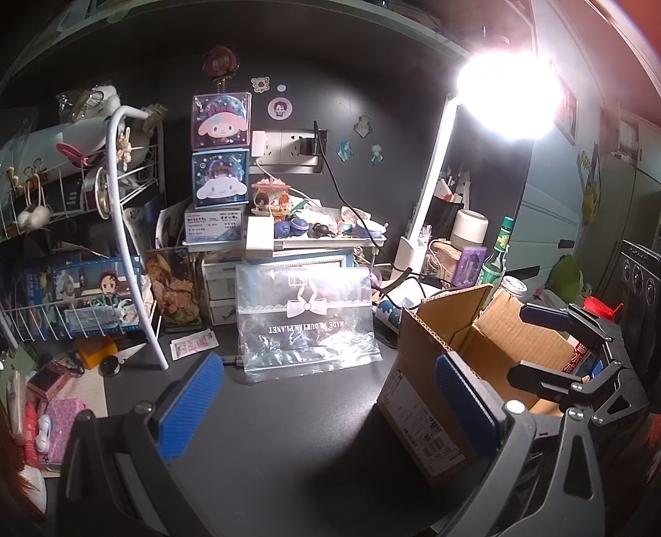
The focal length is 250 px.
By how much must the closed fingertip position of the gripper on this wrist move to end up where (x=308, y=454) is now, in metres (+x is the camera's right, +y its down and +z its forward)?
(-0.024, 0.178, 0.123)

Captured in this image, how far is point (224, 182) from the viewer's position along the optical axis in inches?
13.23

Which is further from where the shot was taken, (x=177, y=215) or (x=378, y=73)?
(x=378, y=73)

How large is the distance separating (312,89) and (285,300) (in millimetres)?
443

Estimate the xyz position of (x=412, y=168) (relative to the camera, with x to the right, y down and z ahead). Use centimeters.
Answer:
(23.4, -30.7, 62.6)

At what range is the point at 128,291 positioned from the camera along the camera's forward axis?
0.281m

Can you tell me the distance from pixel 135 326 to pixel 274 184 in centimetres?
32.4

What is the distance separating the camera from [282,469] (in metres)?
0.230

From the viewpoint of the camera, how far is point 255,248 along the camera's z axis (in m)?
0.351

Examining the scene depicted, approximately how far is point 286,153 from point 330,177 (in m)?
0.119

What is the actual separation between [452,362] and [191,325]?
434 millimetres

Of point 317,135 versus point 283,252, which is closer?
point 283,252

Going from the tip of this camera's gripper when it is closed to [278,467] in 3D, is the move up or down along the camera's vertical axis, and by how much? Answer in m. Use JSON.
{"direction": "down", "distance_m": 0.186}

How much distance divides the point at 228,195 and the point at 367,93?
42.3cm

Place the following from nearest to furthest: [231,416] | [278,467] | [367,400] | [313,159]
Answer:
[278,467] → [231,416] → [367,400] → [313,159]

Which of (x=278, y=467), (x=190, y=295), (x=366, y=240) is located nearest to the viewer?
(x=278, y=467)

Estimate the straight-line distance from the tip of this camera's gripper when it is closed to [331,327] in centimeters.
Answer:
29.1

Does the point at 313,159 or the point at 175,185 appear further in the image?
the point at 313,159

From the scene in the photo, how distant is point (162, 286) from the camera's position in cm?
34.9

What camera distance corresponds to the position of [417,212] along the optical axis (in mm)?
597

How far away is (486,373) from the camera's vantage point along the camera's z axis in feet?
0.936

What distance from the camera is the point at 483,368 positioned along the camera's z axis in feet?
0.957

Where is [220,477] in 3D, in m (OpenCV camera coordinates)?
(-0.124, 0.228, 0.203)

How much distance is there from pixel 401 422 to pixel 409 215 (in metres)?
0.578

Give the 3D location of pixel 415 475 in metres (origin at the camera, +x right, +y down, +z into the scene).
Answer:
(0.108, 0.245, 0.231)

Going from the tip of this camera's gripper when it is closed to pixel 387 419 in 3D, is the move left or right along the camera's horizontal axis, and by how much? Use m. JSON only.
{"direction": "right", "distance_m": 0.081}

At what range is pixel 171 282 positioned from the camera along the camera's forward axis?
35.4cm
